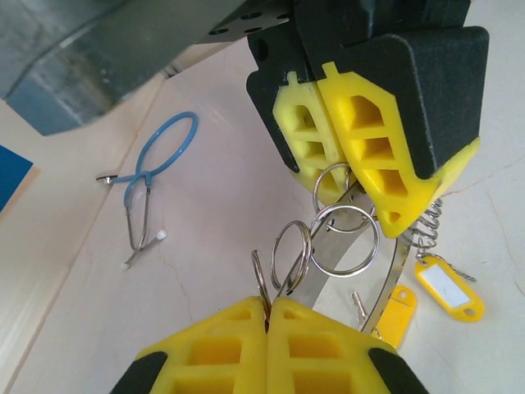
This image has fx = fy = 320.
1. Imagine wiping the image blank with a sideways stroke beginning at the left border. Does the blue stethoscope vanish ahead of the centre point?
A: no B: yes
B
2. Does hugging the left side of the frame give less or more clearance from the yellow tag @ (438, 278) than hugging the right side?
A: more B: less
A
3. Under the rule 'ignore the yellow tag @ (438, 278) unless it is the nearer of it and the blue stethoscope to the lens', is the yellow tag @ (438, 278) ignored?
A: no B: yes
A
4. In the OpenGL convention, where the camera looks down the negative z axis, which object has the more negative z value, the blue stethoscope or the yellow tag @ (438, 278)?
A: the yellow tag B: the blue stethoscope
B
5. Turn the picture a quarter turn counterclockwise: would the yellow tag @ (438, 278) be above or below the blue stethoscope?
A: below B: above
B
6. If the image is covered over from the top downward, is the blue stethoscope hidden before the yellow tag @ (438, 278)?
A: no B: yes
B
